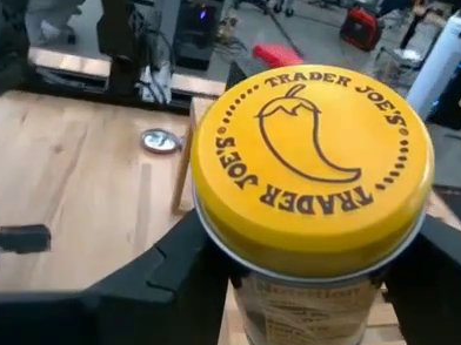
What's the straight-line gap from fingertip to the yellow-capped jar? 4 centimetres
